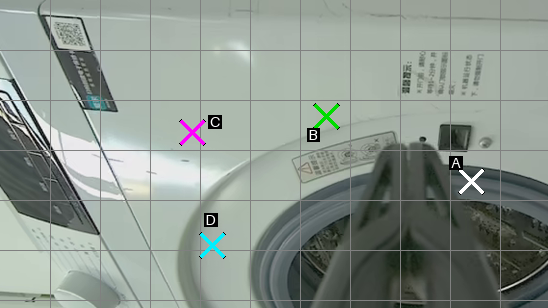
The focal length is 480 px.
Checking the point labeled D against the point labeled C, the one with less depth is the point labeled C.
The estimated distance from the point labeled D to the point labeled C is 14 centimeters.
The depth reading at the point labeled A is 34 centimeters.
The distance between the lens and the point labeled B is 30 centimeters.
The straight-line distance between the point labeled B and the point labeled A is 13 centimeters.
